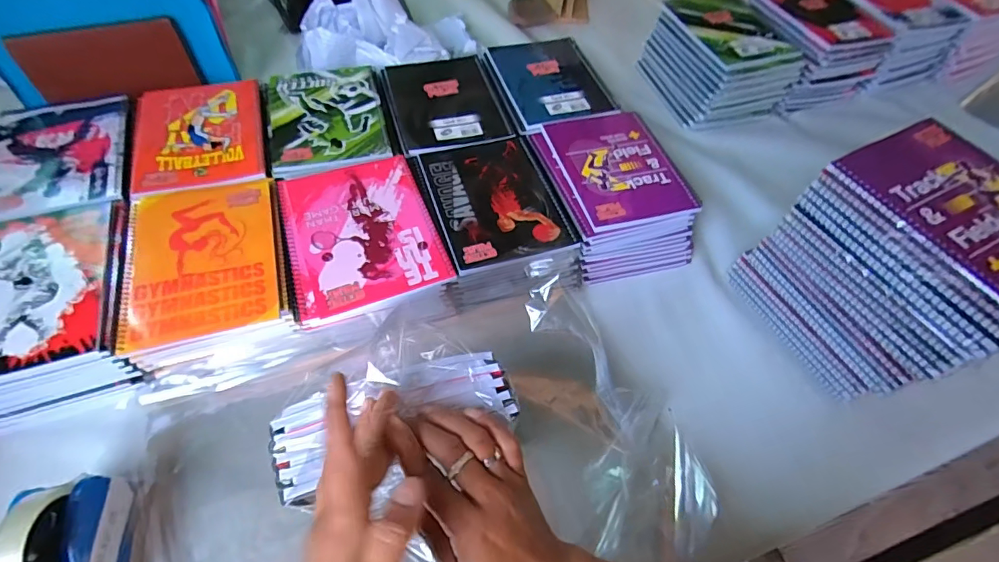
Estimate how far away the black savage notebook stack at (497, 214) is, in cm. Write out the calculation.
Endpoints: (485, 142), (517, 295)
Actual size ≈ 20.2 cm
Size in pixels = √((517 − 485)² + (295 − 142)²) = 156 px
Focal length ≈ 470 px
Distance from the camera = focal length × actual size ÷ size in pixels = 470 × 20.2 ÷ 156 = 60.9 cm
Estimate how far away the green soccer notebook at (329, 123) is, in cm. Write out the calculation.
Endpoints: (266, 128), (383, 108)
Actual size ≈ 16.3 cm
Size in pixels = √((383 − 266)² + (128 − 108)²) = 119 px
Distance from the camera = focal length × actual size ÷ size in pixels = 470 × 16.3 ÷ 119 = 64.4 cm
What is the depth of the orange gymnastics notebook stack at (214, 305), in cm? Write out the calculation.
Endpoints: (203, 188), (203, 392)
Actual size ≈ 23.2 cm
Size in pixels = 392 − 188 = 204 px
Distance from the camera = focal length × actual size ÷ size in pixels = 470 × 23.2 ÷ 204 = 53.5 cm
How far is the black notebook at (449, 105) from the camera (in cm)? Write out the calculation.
Endpoints: (392, 116), (498, 97)
Actual size ≈ 15.6 cm
Size in pixels = √((498 − 392)² + (116 − 97)²) = 108 px
Distance from the camera = focal length × actual size ÷ size in pixels = 470 × 15.6 ÷ 108 = 67.9 cm
